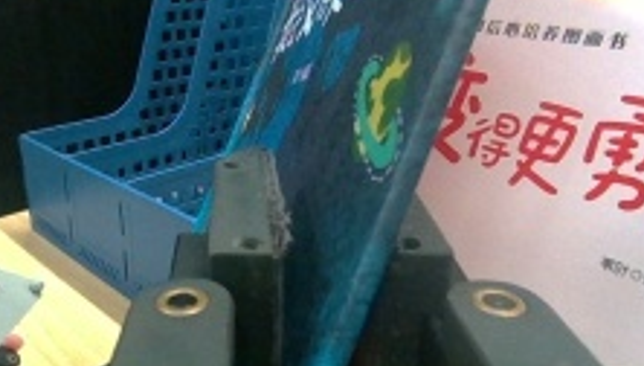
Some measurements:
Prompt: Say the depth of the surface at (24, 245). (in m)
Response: 0.518 meters

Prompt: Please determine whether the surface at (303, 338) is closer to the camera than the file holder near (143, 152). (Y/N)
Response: Y

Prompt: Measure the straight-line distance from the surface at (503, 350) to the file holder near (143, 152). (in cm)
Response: 49.2 centimeters

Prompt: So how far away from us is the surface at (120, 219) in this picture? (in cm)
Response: 42.3 centimeters

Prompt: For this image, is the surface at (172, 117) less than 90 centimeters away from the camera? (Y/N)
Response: Y

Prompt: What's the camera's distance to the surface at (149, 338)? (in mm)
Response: 66 millimeters

